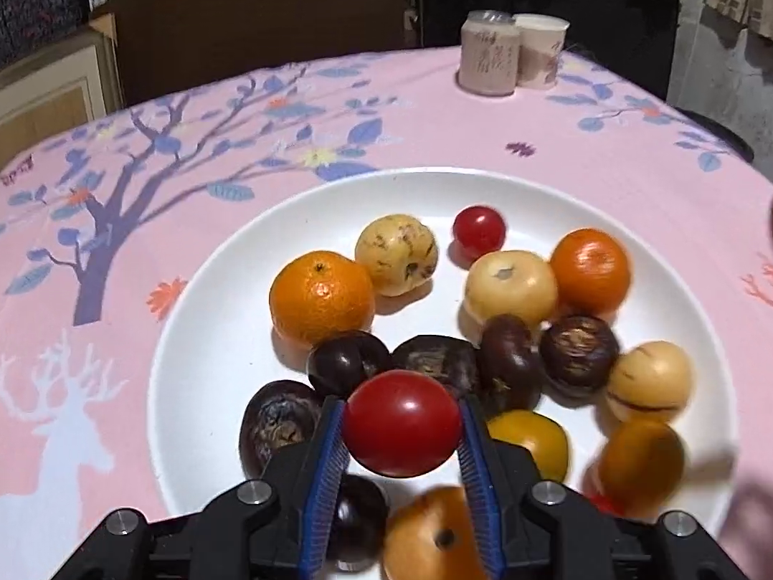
nearer the camera? the cherry tomato near column 402, row 422 or the glossy white plate near column 204, row 332
Answer in JSON.
Answer: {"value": "cherry tomato"}
Jaw opening for the cherry tomato near column 402, row 422, in centimetres? Answer in JSON.
Answer: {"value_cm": 2.9}
